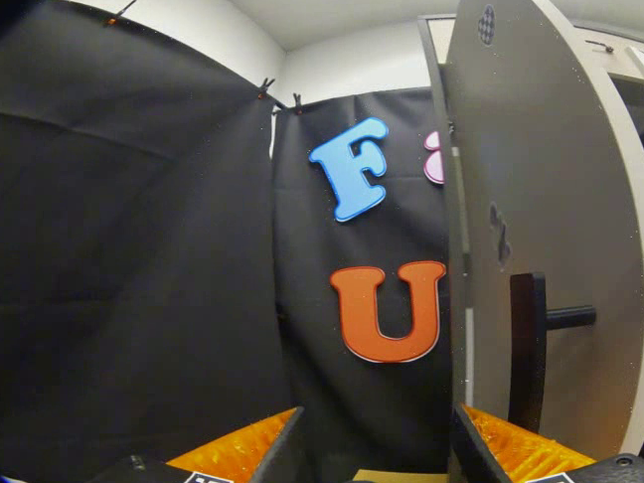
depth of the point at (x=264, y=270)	37.2 in
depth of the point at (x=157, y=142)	26.3 in
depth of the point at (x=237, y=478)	2.7 in
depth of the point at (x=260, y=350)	33.7 in
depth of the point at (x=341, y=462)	32.7 in
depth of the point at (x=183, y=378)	24.9 in
